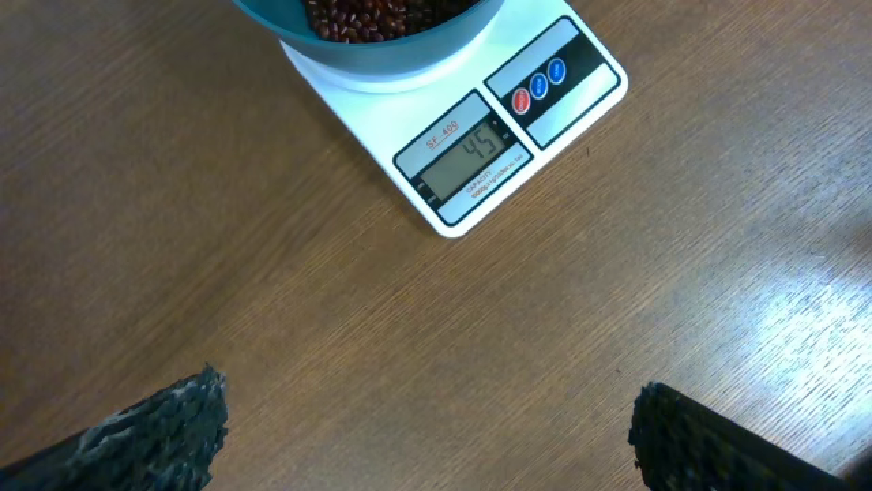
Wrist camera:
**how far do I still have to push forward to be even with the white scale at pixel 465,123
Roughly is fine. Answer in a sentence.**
Ignoring sideways offset, the white scale at pixel 465,123 is ahead of the fingertips along the gripper's pointing direction by 8 inches.

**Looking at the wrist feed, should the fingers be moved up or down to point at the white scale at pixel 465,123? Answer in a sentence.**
Per the wrist feed, pointing the jaws at the white scale at pixel 465,123 needs a move up.

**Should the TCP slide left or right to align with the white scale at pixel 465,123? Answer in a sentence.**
To bring the tool in line with the white scale at pixel 465,123, nudge it right.

